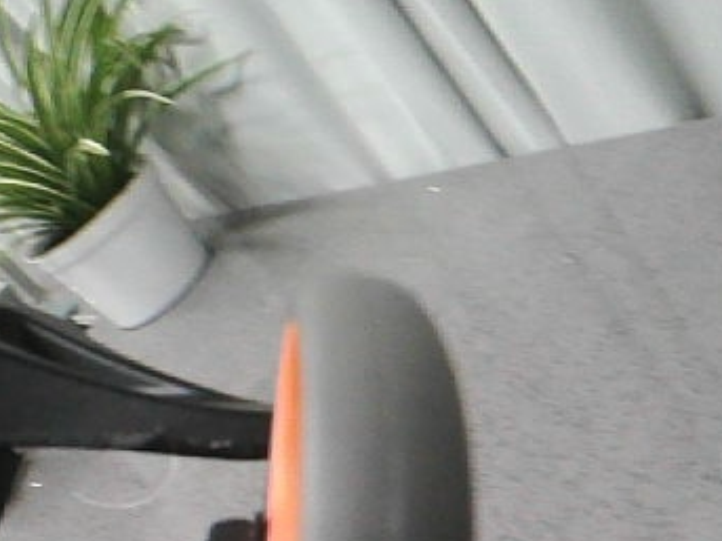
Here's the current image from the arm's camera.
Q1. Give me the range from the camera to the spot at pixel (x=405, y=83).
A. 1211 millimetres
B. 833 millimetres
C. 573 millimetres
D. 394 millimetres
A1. B. 833 millimetres

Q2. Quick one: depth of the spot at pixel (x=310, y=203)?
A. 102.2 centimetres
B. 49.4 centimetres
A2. A. 102.2 centimetres

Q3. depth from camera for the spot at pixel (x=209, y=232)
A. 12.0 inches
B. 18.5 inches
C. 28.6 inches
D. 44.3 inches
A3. D. 44.3 inches

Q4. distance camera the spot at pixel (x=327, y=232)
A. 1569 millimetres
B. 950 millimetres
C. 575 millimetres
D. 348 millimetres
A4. B. 950 millimetres

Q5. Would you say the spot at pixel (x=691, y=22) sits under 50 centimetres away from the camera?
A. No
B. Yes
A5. A. No

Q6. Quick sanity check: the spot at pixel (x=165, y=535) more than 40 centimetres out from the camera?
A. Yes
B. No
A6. A. Yes

